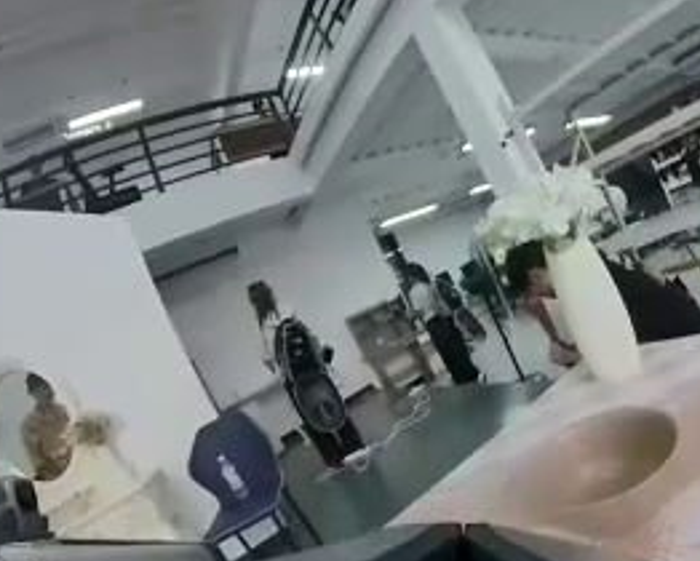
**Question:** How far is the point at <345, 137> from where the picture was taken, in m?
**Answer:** 3.440 meters.

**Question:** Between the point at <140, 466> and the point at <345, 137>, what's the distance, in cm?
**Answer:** 279.7 centimeters.

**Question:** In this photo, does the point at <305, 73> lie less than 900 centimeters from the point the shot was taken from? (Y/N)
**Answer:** Y.

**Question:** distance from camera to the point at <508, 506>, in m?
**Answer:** 0.295 meters.

